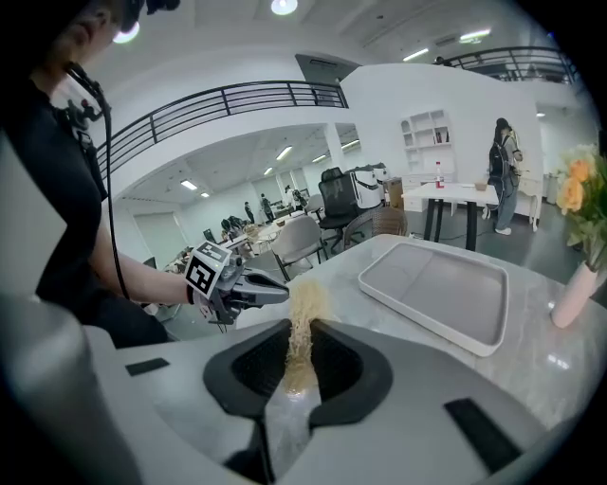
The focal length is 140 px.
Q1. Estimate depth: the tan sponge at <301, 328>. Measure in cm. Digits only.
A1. 9.8

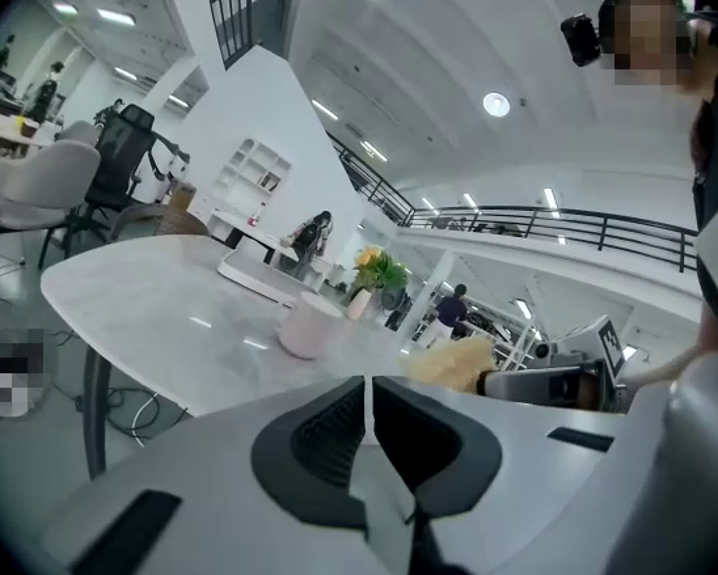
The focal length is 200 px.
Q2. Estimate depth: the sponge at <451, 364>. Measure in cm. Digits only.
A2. 14.2

